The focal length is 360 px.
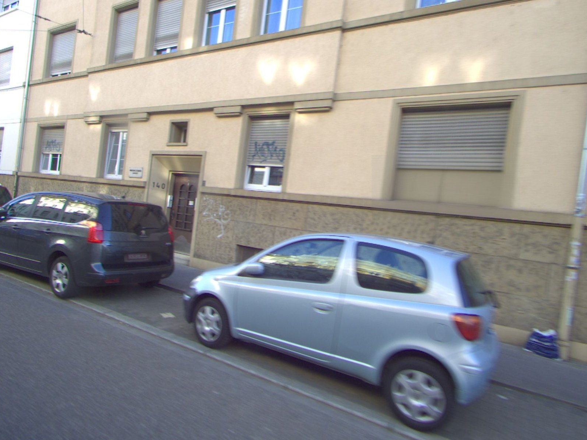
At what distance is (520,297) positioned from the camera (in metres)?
5.75

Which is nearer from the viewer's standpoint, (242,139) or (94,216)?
(94,216)

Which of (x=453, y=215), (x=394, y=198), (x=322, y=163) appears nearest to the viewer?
(x=453, y=215)

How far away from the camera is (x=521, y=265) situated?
578 centimetres

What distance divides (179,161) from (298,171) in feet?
12.6

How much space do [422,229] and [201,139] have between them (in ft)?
19.5

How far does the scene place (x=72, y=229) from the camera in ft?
17.8

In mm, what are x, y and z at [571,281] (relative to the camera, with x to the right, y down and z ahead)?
(4058, 866, 5373)

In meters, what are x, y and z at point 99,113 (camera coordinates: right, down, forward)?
(-6.23, -3.30, 11.53)

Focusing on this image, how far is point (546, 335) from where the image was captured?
5.41 meters

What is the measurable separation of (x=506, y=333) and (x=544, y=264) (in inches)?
46.8

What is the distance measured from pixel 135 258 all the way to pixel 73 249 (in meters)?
0.89

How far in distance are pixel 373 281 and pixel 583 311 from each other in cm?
359

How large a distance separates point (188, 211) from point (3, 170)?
10362mm

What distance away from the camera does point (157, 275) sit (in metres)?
6.07

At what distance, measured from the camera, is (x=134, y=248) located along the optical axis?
569 cm

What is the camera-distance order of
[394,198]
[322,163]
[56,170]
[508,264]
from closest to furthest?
[508,264] < [394,198] < [322,163] < [56,170]

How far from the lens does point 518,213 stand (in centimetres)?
580

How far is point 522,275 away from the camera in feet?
18.9

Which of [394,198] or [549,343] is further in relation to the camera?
[394,198]

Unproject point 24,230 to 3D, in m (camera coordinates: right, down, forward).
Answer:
(-4.51, 0.16, 5.94)

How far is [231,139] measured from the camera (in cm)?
890

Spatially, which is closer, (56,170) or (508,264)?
(508,264)
